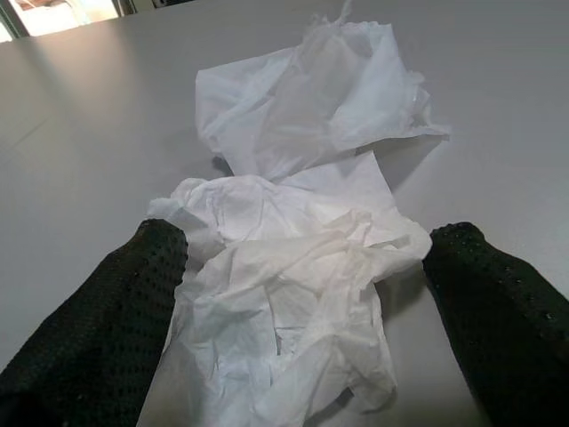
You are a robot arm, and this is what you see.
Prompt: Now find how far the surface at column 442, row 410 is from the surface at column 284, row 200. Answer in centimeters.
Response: My estimate is 6.5 cm.

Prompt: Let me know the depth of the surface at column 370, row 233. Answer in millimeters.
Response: I'd estimate 92 mm.

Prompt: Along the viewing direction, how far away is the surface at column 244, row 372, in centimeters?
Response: Its depth is about 8.0 cm.

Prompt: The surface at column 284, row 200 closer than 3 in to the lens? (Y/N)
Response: N

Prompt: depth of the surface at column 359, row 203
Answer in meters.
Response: 0.103 m.

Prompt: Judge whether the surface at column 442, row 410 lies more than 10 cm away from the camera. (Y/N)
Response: N

